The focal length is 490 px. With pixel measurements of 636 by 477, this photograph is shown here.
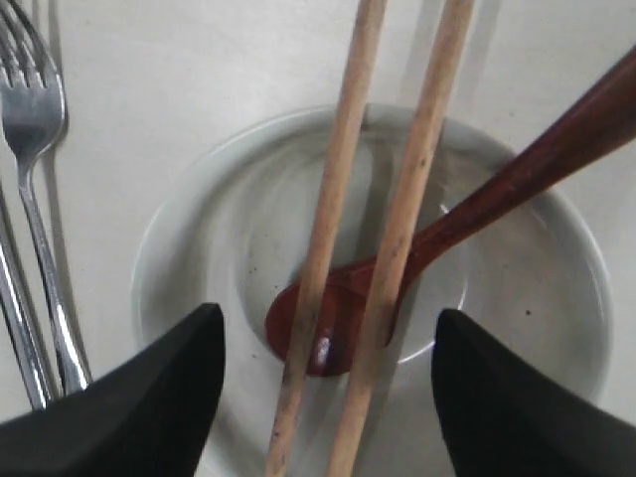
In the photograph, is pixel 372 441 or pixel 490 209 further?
pixel 372 441

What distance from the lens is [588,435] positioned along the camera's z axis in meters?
0.067

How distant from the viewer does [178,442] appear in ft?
0.288

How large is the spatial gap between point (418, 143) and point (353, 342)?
0.261 feet

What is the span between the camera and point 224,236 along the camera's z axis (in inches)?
6.38

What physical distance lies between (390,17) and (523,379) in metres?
0.115

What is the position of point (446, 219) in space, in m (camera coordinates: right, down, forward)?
(0.034, 0.000, 0.128)

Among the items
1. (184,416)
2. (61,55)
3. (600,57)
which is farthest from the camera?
(61,55)

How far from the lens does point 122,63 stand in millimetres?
171

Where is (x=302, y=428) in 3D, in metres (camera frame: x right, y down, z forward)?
(-0.006, 0.080, 0.187)

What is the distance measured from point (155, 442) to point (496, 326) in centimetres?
12.1

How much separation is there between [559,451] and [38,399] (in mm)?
226

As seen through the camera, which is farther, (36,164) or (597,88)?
(36,164)

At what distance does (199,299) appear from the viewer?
0.161 m

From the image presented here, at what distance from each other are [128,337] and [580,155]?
181mm

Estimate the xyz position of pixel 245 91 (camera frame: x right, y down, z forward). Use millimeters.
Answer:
(-24, -43, 167)

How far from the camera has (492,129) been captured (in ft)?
0.525

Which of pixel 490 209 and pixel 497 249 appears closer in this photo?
pixel 490 209

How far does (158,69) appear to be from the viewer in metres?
0.169

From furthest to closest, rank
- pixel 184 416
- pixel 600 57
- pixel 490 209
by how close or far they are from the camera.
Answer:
1. pixel 600 57
2. pixel 490 209
3. pixel 184 416

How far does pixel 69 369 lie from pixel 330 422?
0.117 metres

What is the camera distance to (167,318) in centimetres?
14.8

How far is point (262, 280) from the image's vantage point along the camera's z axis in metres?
0.180
